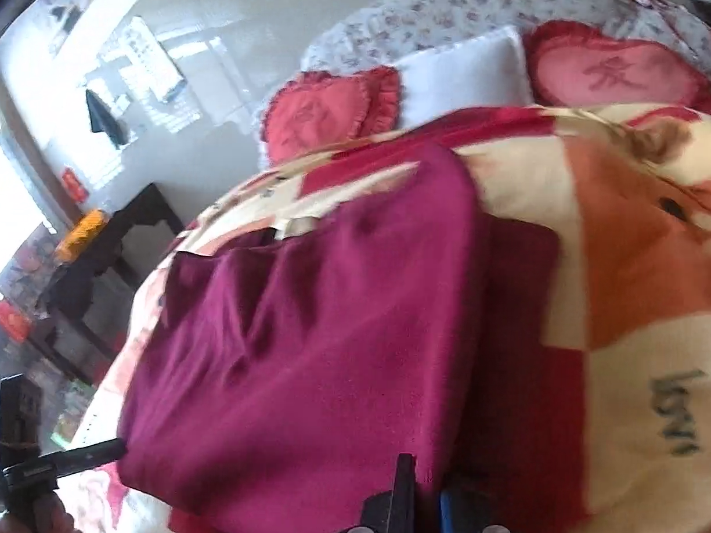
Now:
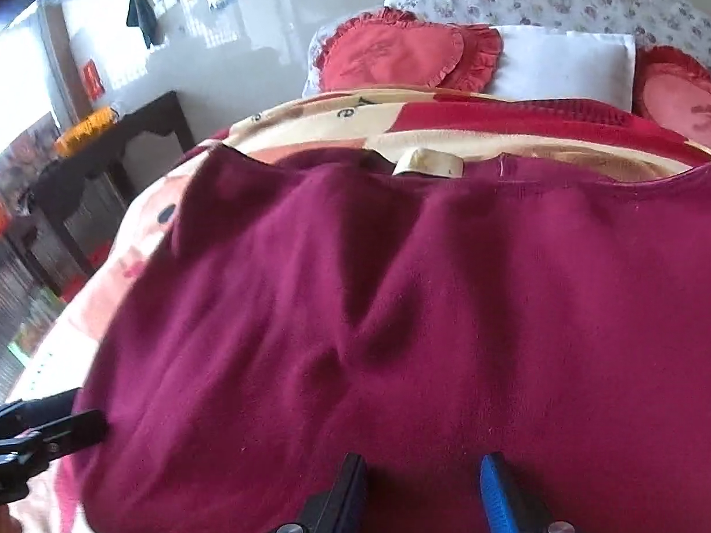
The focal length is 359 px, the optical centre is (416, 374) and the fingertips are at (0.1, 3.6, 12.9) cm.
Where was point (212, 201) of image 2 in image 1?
[181, 289]
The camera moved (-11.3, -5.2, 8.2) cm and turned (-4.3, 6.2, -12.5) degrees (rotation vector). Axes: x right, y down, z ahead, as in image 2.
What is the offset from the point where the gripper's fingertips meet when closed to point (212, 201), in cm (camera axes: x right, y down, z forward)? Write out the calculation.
In image 1: (181, 289)
Lens distortion: too large to triangulate
Depth ≈ 18.0 cm
Right of the camera ≈ -12.9 cm
Down from the camera ≈ -10.9 cm
From the fingertips = (right, down, depth) - fingertips = (-12.9, -10.9, 18.0) - (0.1, 3.6, 12.9) = (-13.0, -14.5, 5.1) cm
Is that point where the fingertips would close? no
